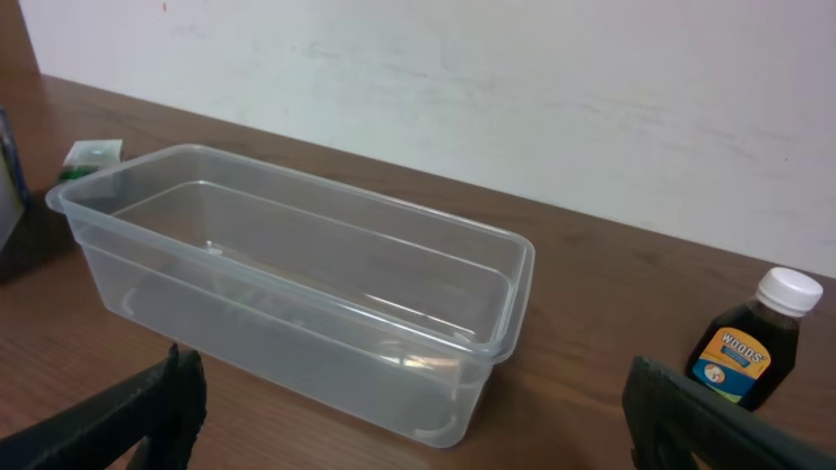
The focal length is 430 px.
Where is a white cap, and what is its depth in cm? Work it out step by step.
Location: (790, 291)
Opposite edges: (779, 311), (799, 272)
Apparent span = √((799 − 779)² + (311 − 272)²) = 44 px
Actual span ≈ 3.0 cm
Depth = focal length × actual span / apparent span = 430 × 3.0 / 44 = 29.3 cm
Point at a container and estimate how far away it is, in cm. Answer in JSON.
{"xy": [355, 265], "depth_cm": 37.2}
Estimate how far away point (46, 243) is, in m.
0.384
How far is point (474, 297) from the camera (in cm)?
34.6
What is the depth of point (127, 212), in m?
0.336
